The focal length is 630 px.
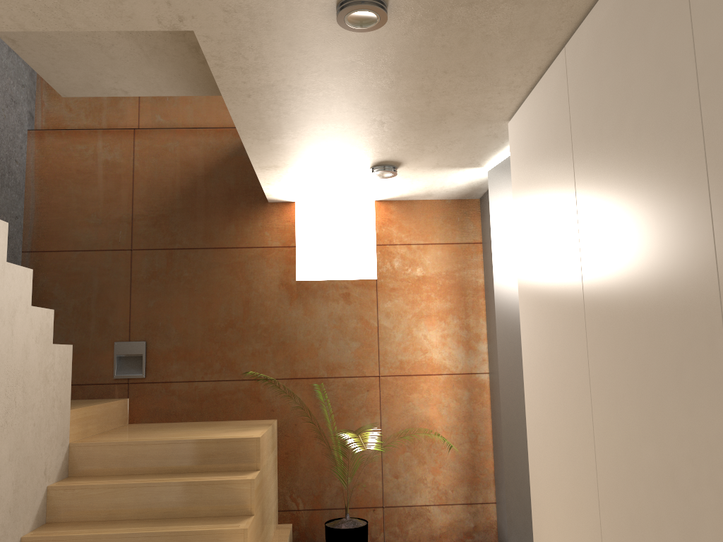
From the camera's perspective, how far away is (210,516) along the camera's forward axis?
320 cm

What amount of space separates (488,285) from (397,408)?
3.65 feet

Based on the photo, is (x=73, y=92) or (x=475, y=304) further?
(x=475, y=304)

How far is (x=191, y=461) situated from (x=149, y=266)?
1695 mm

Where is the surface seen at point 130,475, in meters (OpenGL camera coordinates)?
(-1.27, -1.12, -3.43)

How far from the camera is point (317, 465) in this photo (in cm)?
446

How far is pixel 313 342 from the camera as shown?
15.0ft

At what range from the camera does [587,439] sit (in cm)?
226

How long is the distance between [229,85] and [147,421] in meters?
2.75

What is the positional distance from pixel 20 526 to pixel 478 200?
355 centimetres

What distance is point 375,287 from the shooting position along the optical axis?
4653 millimetres

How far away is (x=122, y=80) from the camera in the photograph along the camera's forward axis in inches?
129

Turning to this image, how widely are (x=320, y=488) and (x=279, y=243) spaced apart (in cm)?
180

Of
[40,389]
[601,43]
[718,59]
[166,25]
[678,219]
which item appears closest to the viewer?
[718,59]

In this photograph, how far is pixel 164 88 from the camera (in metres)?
3.39

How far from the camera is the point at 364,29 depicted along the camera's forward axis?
2187mm

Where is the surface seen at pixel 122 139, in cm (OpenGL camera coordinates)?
(-181, 99, -473)

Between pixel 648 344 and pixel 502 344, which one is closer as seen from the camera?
pixel 648 344

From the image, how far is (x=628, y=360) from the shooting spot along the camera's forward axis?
193 centimetres

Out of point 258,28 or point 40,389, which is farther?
point 40,389

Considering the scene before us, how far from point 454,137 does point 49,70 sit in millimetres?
2110

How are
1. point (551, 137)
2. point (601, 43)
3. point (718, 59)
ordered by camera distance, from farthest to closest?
1. point (551, 137)
2. point (601, 43)
3. point (718, 59)

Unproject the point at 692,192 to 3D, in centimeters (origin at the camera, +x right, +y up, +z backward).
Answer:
(82, 20, -156)
